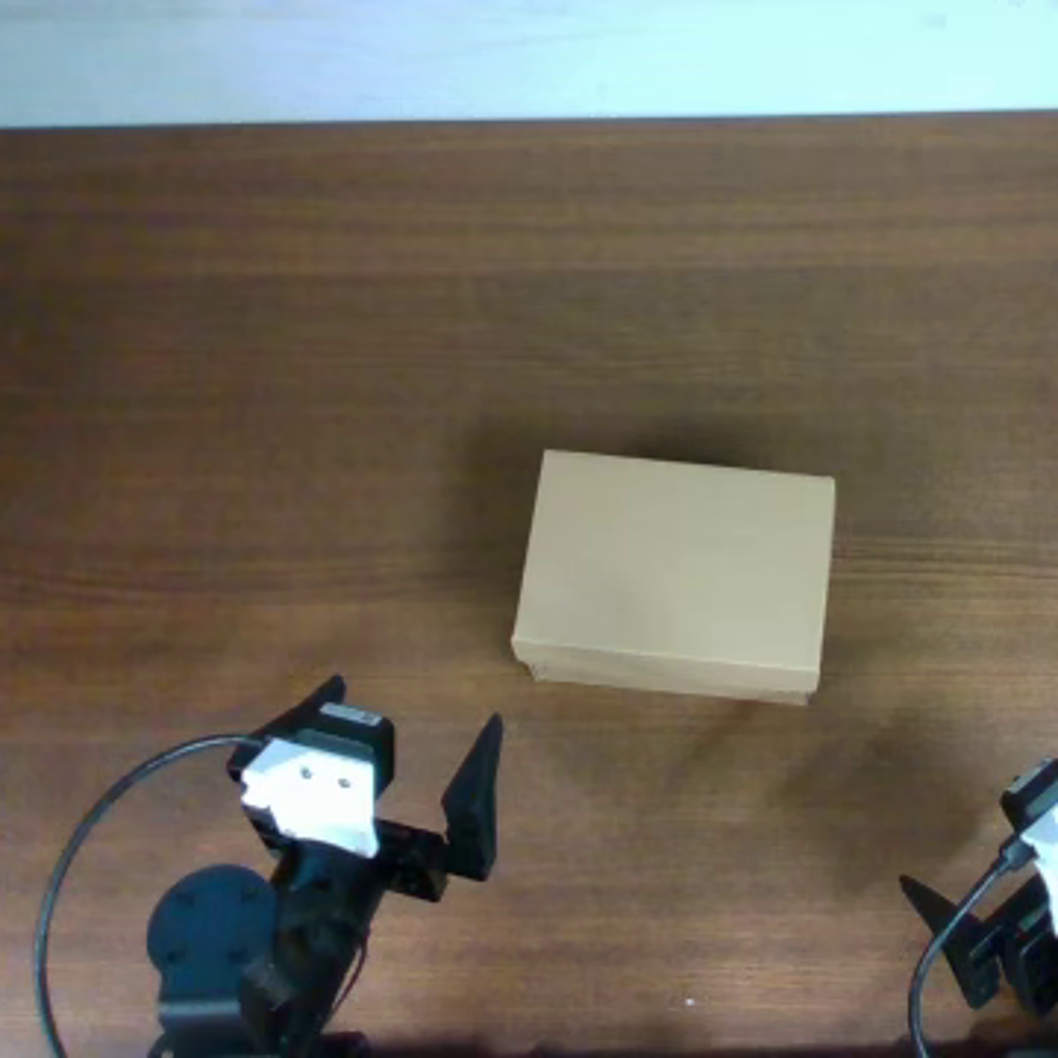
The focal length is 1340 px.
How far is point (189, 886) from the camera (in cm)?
60.2
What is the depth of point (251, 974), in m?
0.586
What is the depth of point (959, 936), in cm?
71.4
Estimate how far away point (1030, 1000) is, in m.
0.721
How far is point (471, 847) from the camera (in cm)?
71.5
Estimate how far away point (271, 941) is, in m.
0.590
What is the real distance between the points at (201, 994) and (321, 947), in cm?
9.8
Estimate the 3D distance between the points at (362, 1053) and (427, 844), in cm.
12.1
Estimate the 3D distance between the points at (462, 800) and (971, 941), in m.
0.278
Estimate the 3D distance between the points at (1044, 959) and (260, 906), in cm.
40.1
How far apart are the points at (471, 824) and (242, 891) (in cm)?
13.6
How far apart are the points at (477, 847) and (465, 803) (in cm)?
3.1
